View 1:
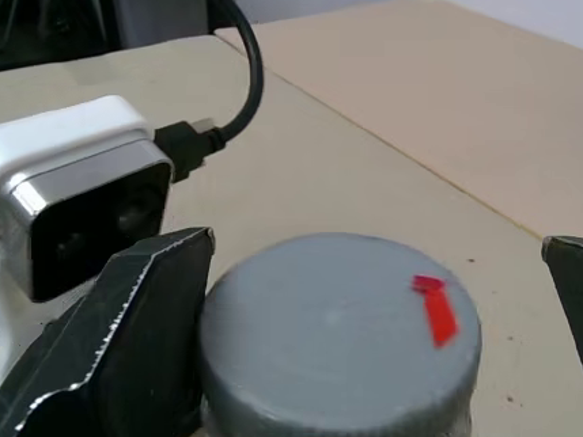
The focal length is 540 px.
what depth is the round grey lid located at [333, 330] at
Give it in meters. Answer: ~0.081 meters
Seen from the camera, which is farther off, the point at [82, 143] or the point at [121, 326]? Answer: the point at [82, 143]
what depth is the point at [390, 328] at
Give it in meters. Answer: ~0.083 meters
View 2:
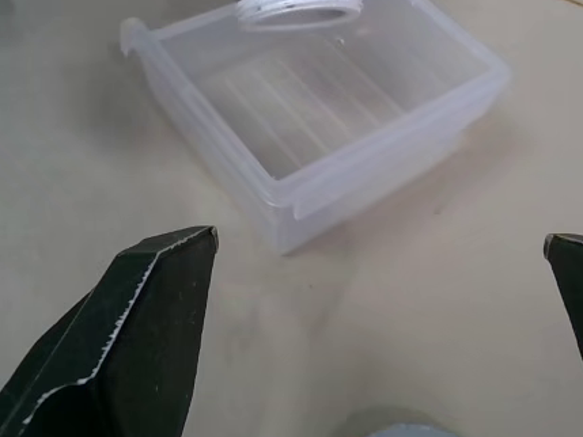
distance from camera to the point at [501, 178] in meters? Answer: ~0.185 meters
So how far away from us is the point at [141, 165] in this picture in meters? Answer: ~0.181 meters
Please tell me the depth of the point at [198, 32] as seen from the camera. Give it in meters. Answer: ~0.210 meters
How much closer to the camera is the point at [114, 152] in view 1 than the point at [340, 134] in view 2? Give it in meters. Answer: 0.062 meters
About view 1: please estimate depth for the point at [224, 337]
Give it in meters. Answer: ~0.084 meters
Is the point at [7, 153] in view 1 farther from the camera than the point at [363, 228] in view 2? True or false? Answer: false
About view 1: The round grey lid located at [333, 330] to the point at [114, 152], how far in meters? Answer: ~0.081 meters
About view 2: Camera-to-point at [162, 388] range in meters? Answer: ~0.075 meters
